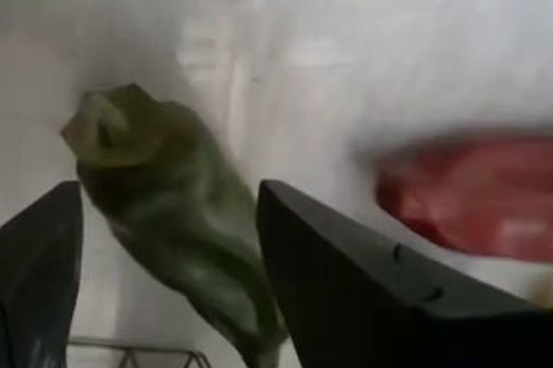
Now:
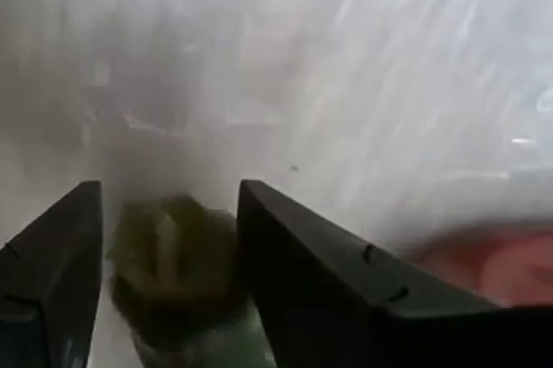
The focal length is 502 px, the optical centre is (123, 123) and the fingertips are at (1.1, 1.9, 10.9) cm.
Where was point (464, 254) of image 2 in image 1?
[436, 158]
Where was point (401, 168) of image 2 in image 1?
[368, 75]
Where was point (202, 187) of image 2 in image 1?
[160, 83]
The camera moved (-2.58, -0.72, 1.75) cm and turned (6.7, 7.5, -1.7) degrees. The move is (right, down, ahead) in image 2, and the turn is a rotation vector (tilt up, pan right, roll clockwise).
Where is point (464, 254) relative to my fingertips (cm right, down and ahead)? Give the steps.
In image 1: (436, 158)
Lens distortion: small
With the camera's turn undone = (436, 158) rotated by (-6.7, -7.5, 1.7) degrees = (353, 221)
Parallax in x = 353 - 464 = -111 px
Pixels from centre = 353 - 123 = 230 px
Depth = (focal length × move right - pixels from centre × move ahead) / parallax = (502 × (-2.58) - 230 × 1.75) / (-111) = (-1295.16 - 402.5) / (-111) = -1697.66 / (-111) = 15.3 cm
Right of the camera ≈ 10.5 cm
Down from the camera ≈ 4.1 cm
From the fingertips = (right, down, depth) - fingertips = (10.5, 4.1, 15.3) - (1.1, 1.9, 10.9) = (9.4, 2.2, 4.4) cm
Is that point where the fingertips would close? no
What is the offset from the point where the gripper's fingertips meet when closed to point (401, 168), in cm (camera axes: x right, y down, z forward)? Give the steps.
In image 1: (368, 75)
Lens distortion: small
With the camera's turn undone = (368, 75) rotated by (-6.7, -7.5, 1.7) degrees = (291, 141)
Parallax in x = 291 - 401 = -110 px
Pixels from centre = 291 - 123 = 168 px
Depth = (focal length × move right - pixels from centre × move ahead) / parallax = (502 × (-2.58) - 168 × 1.75) / (-110) = (-1295.16 - 294) / (-110) = -1589.16 / (-110) = 14.4 cm
Right of the camera = (x - centre x) × depth / focal length = (401 - 123) × 14.4 / 502 = 8.0 cm
Down from the camera = (y - centre y) × depth / focal length = (168 - 123) × 14.4 / 502 = 1.3 cm
From the fingertips = (right, down, depth) - fingertips = (8.0, 1.3, 14.4) - (1.1, 1.9, 10.9) = (6.9, -0.6, 3.5) cm
Is that point where the fingertips would close? no
